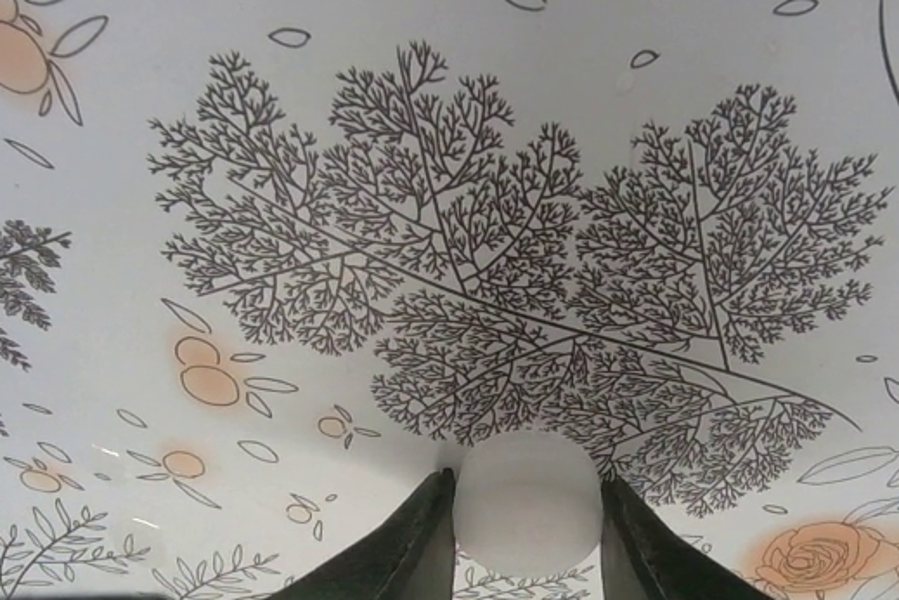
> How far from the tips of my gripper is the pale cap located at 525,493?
0.016 metres from the fingertips.
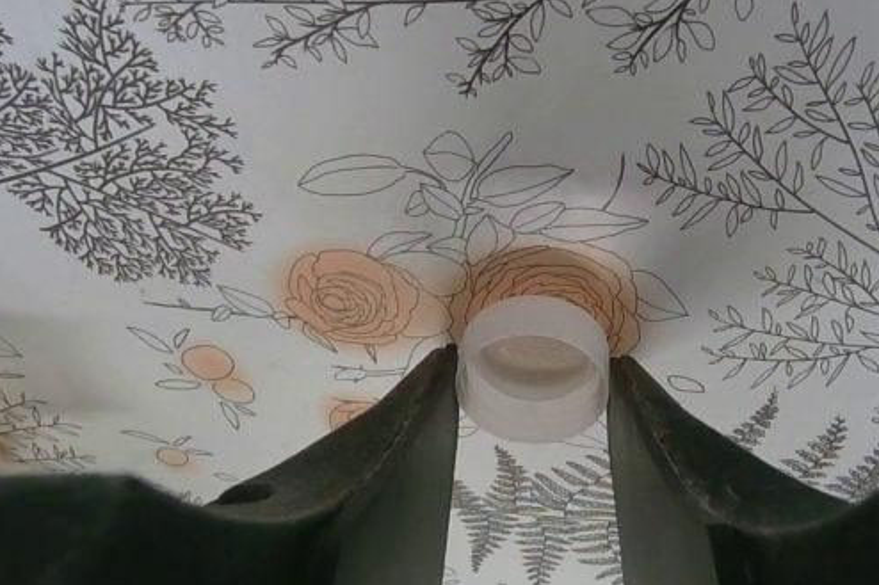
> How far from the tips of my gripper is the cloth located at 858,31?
0.087 metres from the fingertips.
